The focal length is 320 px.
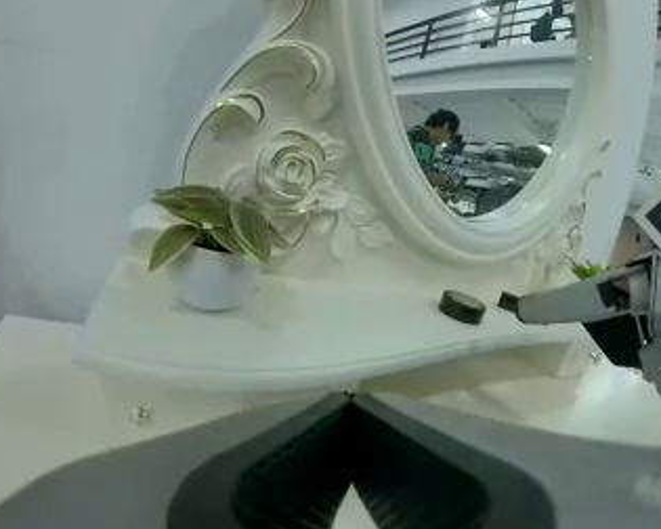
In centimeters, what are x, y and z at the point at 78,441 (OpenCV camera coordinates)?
(-16.3, 11.8, 16.4)

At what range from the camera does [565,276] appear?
0.481 meters

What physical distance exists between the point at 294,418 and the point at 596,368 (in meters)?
0.669

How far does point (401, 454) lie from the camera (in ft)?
0.266

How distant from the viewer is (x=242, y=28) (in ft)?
0.871

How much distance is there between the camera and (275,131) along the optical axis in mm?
245

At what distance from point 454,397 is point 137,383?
31.5 centimetres

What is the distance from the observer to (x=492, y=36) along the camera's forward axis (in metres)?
3.174

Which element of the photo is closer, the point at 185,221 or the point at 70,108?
the point at 185,221

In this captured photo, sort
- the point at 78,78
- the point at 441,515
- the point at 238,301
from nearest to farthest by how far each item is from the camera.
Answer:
1. the point at 441,515
2. the point at 238,301
3. the point at 78,78

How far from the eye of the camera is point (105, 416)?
0.162 meters

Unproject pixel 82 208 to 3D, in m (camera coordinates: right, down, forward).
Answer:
(-0.254, -0.052, 0.276)

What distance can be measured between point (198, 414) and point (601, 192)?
73.5cm

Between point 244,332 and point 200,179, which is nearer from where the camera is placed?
point 244,332

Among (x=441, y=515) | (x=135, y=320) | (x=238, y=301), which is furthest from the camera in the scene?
(x=238, y=301)

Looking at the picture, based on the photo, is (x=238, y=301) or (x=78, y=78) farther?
(x=78, y=78)

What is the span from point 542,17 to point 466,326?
428.0cm

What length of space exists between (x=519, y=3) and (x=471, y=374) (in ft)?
15.207

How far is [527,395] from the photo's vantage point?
0.365 meters

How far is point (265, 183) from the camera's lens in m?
0.239

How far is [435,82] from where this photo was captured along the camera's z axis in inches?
136.44

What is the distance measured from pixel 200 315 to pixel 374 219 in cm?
19.4

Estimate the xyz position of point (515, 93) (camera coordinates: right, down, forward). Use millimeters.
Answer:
(1939, -1777, 2741)
